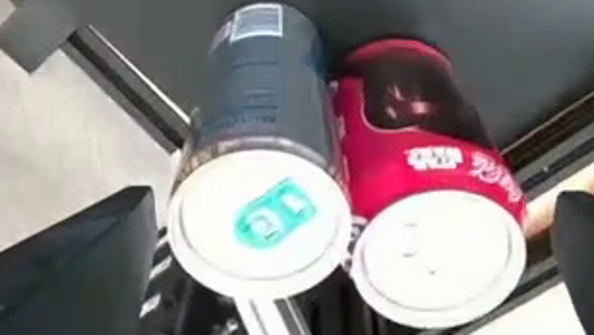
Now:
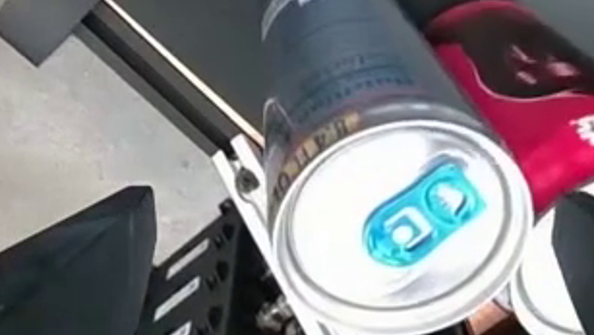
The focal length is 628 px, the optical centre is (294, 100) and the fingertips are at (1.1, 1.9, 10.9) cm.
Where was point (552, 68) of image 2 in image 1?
[412, 106]
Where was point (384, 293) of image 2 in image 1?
[249, 267]
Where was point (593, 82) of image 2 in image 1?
[439, 119]
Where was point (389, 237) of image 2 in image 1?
[251, 227]
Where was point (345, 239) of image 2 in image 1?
[221, 225]
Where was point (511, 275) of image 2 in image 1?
[343, 263]
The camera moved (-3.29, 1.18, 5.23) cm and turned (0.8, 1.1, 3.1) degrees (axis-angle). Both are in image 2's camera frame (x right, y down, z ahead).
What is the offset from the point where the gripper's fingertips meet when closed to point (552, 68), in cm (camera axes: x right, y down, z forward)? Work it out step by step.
In image 1: (412, 106)
Lens distortion: small
With the camera's turn undone = (412, 106) rotated by (-0.8, -1.1, -3.1) degrees = (400, 109)
Shift in x = 400 - 552 = -152 px
Pixels from centre = 400 - 294 = 106 px
Depth = (focal length * move right - pixels from centre * move ahead) / shift = (628 * (-3.29) - 106 * 5.23) / (-152) = (-2066.12 - 554.38) / (-152) = -2620.5 / (-152) = 17.2 cm
Right of the camera = (x - centre x) * depth / focal length = (552 - 294) * 17.2 / 628 = 7.1 cm
Down from the camera = (y - centre y) * depth / focal length = (68 - 100) * 17.2 / 628 = -0.9 cm
Offset = (right, down, depth) - fingertips = (7.1, -0.9, 17.2) - (1.1, 1.9, 10.9) = (6.0, -2.8, 6.3) cm
Between the fingers? no
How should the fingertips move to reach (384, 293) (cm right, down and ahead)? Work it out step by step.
In image 1: (249, 267)
Lens distortion: small
With the camera's turn undone = (249, 267) rotated by (-0.8, -1.1, -3.1) degrees = (246, 279)
Shift in x = 246 - 384 = -138 px
Pixels from centre = 246 - 294 = -48 px
Depth = (focal length * move right - pixels from centre * move ahead) / shift = (628 * (-3.29) - (-48) * 5.23) / (-138) = (-2066.12 - (-251.04)) / (-138) = -1815.08 / (-138) = 13.2 cm
Right of the camera = (x - centre x) * depth / focal length = (384 - 294) * 13.2 / 628 = 1.9 cm
Down from the camera = (y - centre y) * depth / focal length = (293 - 100) * 13.2 / 628 = 4.1 cm
Offset = (right, down, depth) - fingertips = (1.9, 4.1, 13.2) - (1.1, 1.9, 10.9) = (0.8, 2.2, 2.3) cm
Between the fingers? no
